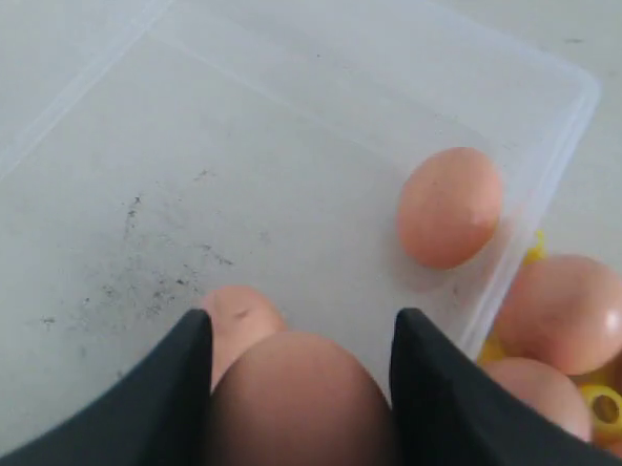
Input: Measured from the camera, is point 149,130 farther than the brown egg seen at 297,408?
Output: yes
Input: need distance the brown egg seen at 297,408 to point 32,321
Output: 18.2 centimeters
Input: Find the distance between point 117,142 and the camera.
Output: 26.8 centimeters
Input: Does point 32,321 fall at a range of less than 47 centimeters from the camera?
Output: yes
